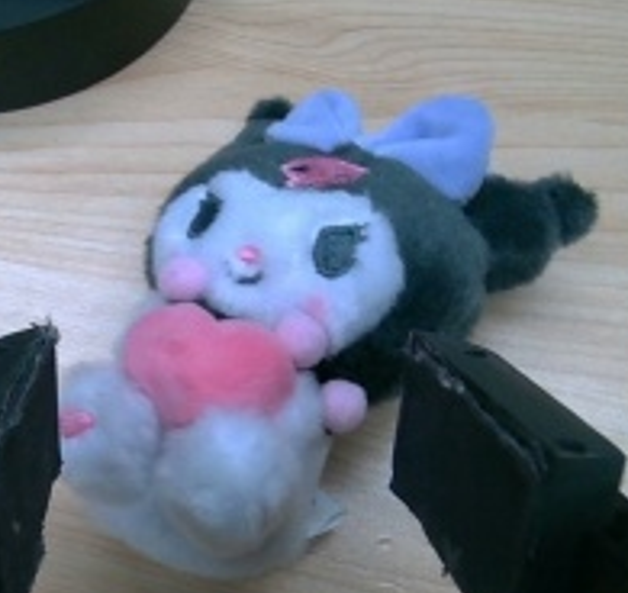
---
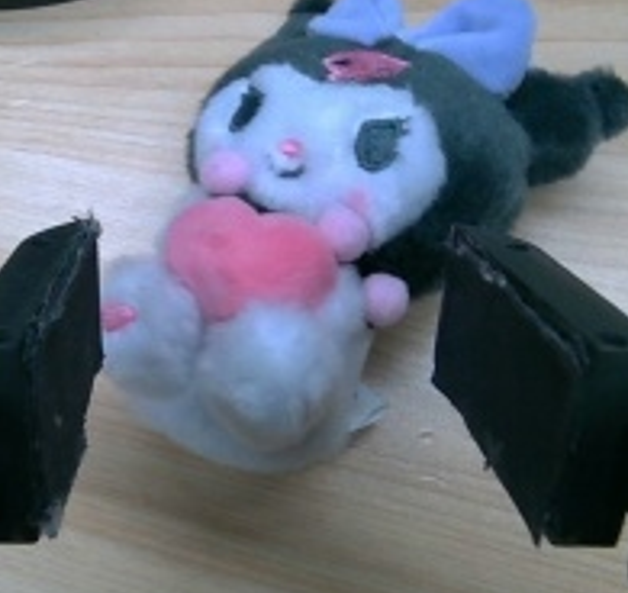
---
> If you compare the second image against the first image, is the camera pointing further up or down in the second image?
down
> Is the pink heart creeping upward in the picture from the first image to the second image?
yes
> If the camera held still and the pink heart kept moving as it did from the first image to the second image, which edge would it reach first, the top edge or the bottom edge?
the top edge
